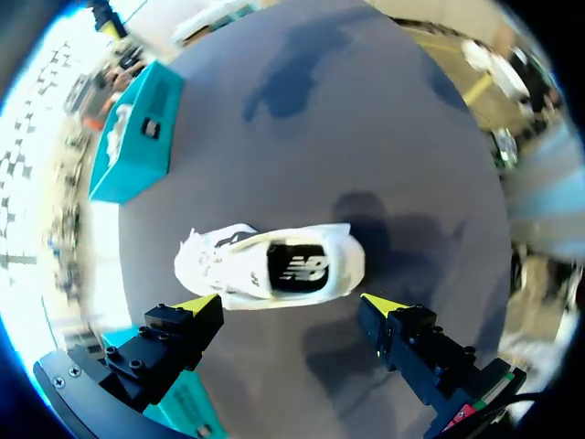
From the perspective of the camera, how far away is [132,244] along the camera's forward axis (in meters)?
0.418

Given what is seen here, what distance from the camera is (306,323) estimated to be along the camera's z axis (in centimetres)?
25.4

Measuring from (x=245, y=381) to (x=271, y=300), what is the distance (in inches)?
10.27

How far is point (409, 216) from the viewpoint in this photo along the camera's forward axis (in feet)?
0.733

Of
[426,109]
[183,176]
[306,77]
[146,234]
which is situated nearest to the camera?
[426,109]

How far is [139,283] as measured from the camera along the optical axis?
39.5cm

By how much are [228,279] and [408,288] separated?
22.9 centimetres

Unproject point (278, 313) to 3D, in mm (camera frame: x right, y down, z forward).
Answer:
(-19, 134, 268)

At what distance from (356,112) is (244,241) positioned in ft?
0.831

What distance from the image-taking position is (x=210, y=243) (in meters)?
0.245

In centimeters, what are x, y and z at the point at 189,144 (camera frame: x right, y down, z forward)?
(-22.5, -17.5, 36.1)

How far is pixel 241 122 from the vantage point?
32.0 cm

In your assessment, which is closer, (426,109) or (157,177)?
(426,109)

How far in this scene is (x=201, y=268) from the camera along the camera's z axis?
230 millimetres

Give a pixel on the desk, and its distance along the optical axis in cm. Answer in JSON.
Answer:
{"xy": [365, 136], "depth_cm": 24.9}

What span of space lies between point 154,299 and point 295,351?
369 millimetres

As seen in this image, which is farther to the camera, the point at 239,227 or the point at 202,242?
the point at 239,227

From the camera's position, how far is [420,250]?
21.5cm

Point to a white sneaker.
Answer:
(270, 264)
